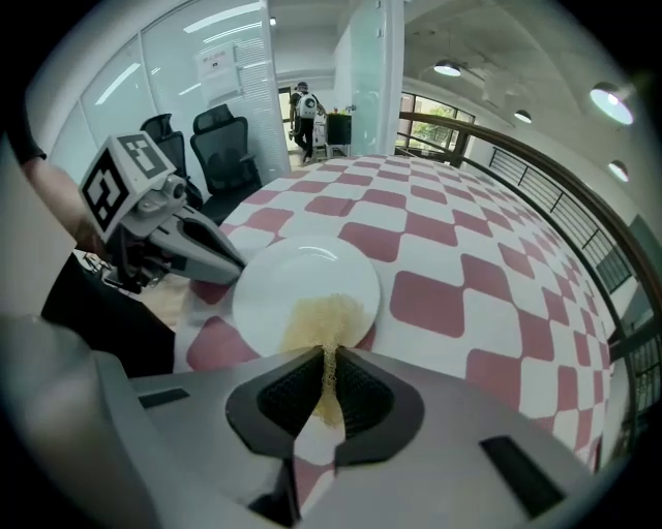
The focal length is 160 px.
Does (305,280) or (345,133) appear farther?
(345,133)

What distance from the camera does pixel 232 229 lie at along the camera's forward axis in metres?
0.25

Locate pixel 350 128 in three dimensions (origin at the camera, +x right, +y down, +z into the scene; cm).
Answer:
(28.1, -211.4, 188.1)

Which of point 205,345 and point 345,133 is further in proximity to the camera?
point 345,133

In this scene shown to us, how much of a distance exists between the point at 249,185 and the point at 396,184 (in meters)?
1.29

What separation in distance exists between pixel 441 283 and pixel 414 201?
191 mm

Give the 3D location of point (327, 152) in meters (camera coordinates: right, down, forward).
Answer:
(-0.076, -2.125, 2.470)

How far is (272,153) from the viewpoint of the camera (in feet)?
3.89

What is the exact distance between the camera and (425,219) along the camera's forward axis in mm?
237

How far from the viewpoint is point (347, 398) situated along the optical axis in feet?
0.28

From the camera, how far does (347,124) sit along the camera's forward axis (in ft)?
6.04

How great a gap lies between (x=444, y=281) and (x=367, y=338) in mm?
116

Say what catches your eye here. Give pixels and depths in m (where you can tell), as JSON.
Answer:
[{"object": "person", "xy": [302, 109]}, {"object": "sheet", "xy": [222, 57]}, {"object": "sponge", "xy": [323, 315]}, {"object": "plate", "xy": [301, 274], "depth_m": 0.174}]

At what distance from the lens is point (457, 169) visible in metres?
0.46

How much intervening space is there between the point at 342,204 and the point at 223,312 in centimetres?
25.2

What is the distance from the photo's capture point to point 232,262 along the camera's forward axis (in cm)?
16.1

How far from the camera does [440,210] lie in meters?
0.26

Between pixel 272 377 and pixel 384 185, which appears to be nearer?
pixel 272 377
